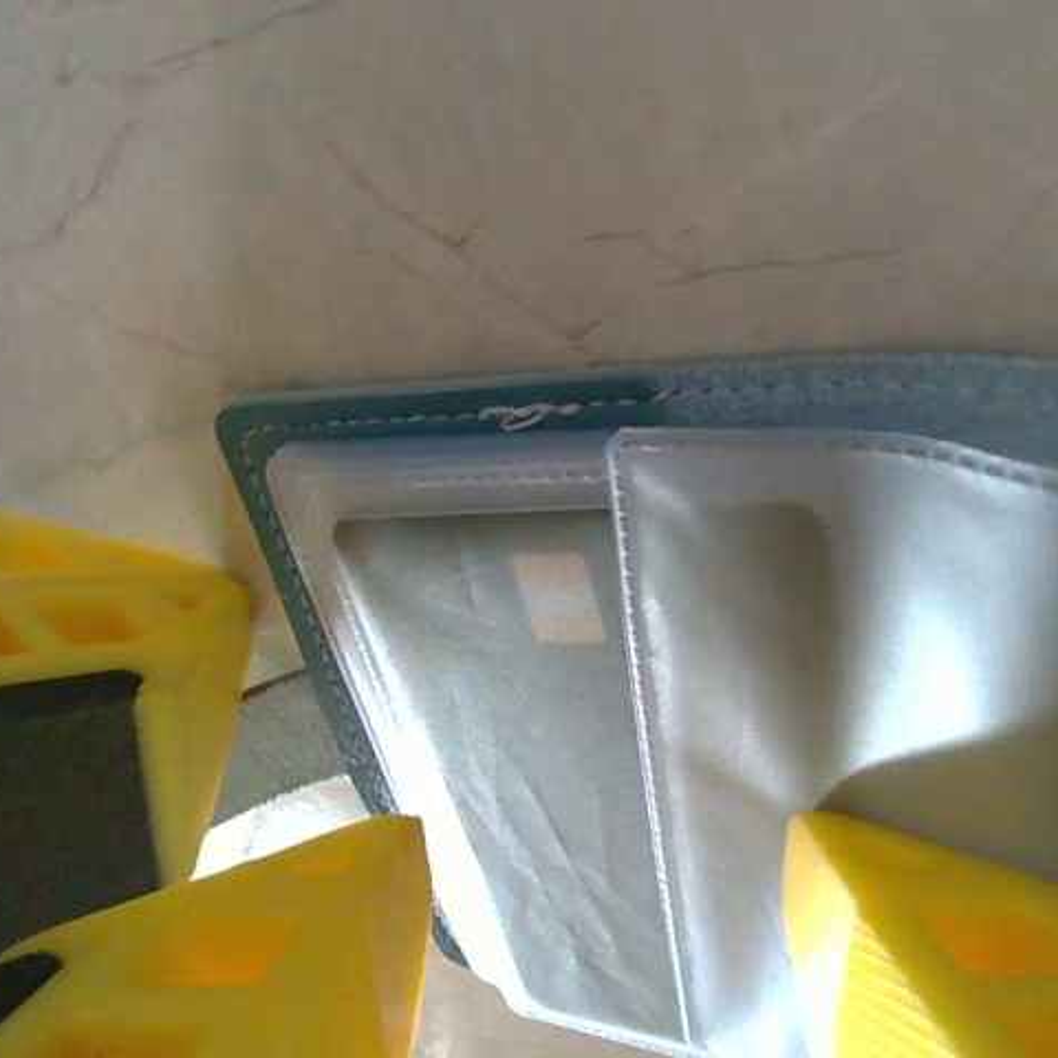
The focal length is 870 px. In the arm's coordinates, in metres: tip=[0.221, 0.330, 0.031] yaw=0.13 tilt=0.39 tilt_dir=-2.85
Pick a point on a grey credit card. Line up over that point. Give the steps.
Grey credit card: at (503, 730)
Where the gripper would land: (638, 789)
Offset right in the picture ~ -0.019 m
Offset up in the picture ~ 0.001 m
Picture right, in the arm's axes = (cos(yaw), sin(yaw)) = (cos(0.13), sin(0.13)) = (0.992, 0.130)
Picture up, in the arm's axes = (-sin(yaw), cos(yaw)) = (-0.130, 0.992)
Move = offset right * picture right + offset up * picture up = -0.019 * (0.992, 0.130) + 0.001 * (-0.130, 0.992) = (-0.019, -0.001) m
New position = tip + move = (0.221, 0.330) + (-0.019, -0.001) = (0.202, 0.329) m
Distance to move = sqrt((-0.019)**2 + (-0.001)**2) = 0.019 m
Lined up before the move (within 0.02 m)? 0.019 < 0.02, so yes
